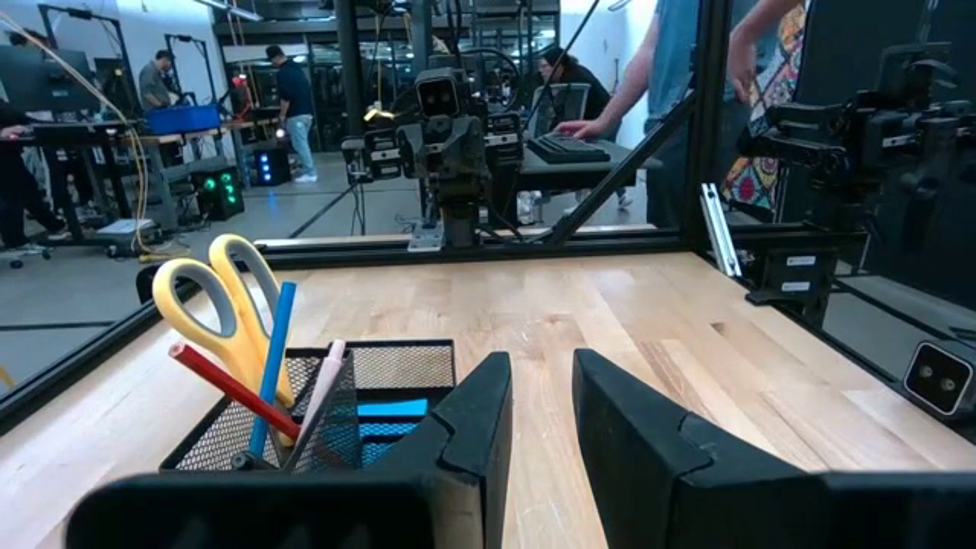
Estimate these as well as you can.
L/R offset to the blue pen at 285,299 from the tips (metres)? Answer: 0.117 m left
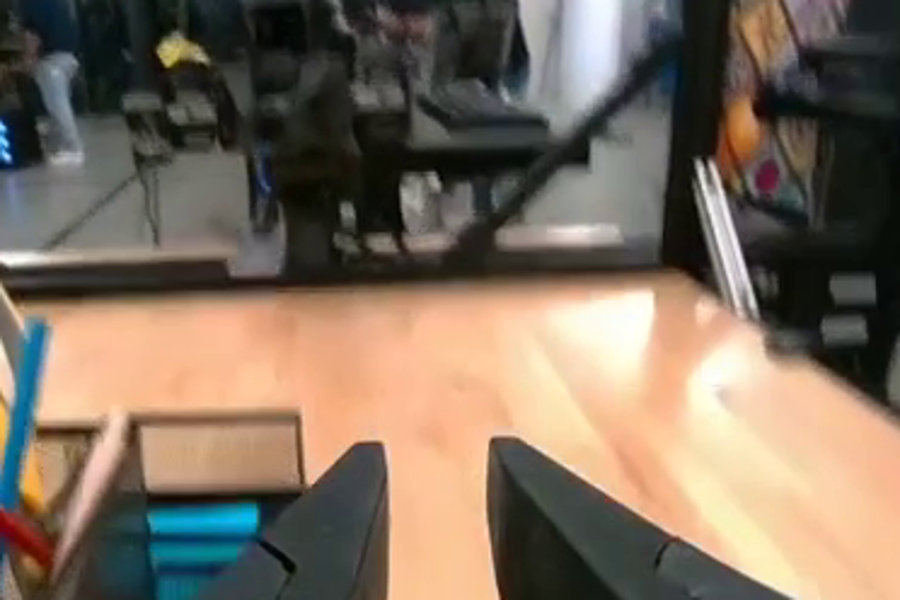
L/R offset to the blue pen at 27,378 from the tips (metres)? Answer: 0.118 m left
